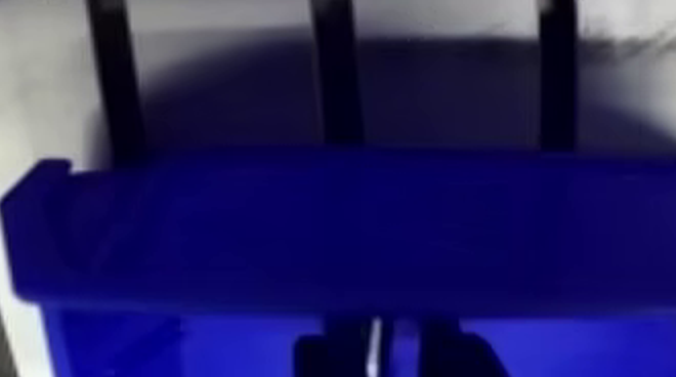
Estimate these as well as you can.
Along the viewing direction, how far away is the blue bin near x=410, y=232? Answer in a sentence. Looking through the camera, the blue bin near x=410, y=232 is about 13.3 centimetres away.
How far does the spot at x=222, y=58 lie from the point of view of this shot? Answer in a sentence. The z-distance from the camera to the spot at x=222, y=58 is 17.3 centimetres.
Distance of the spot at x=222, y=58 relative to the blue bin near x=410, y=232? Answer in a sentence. The segment joining the blue bin near x=410, y=232 and the spot at x=222, y=58 has a length of 6.6 centimetres.
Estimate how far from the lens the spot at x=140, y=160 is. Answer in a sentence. The spot at x=140, y=160 lies at roughly 16.8 centimetres from the camera.
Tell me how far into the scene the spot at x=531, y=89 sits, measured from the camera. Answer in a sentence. The spot at x=531, y=89 lies at roughly 17.6 centimetres from the camera.
